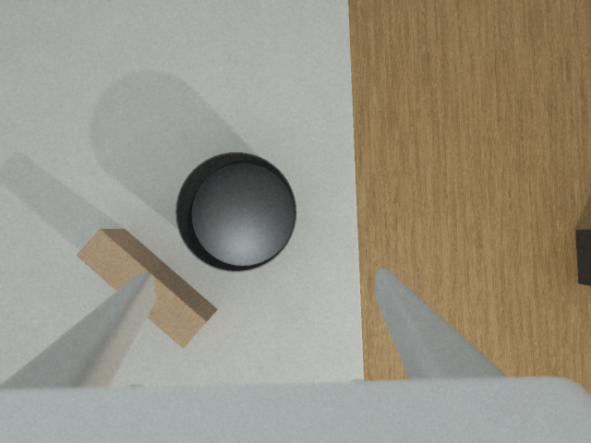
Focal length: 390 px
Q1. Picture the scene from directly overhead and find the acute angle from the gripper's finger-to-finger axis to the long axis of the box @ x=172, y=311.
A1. 42 deg.

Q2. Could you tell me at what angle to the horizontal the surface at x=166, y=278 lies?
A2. 90 deg.

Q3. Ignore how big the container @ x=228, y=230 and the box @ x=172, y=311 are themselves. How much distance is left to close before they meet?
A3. 45 millimeters.

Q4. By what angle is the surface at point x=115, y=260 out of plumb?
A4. 90 deg.

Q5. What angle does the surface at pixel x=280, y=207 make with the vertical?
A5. 90 deg.

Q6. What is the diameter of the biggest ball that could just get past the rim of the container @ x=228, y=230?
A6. 127 millimeters.

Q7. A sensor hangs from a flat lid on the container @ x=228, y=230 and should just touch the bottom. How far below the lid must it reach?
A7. 63 millimeters.

